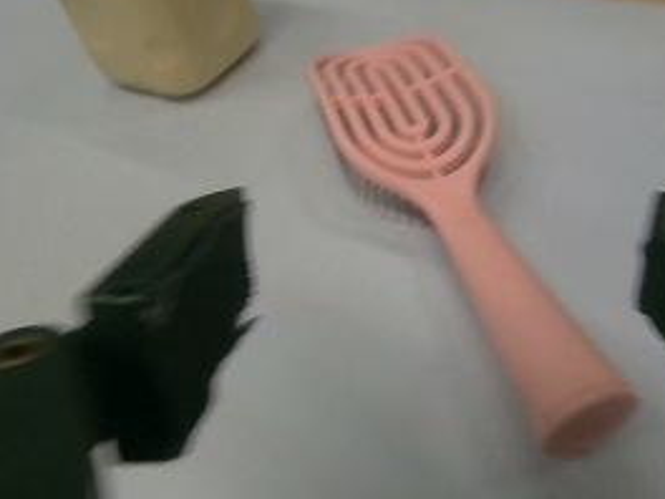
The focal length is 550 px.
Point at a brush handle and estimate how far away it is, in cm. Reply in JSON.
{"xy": [578, 394], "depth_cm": 14.6}
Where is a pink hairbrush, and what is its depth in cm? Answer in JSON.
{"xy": [406, 107], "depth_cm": 24.9}
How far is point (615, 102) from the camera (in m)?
0.29
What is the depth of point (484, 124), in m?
0.24
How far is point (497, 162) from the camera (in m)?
0.26
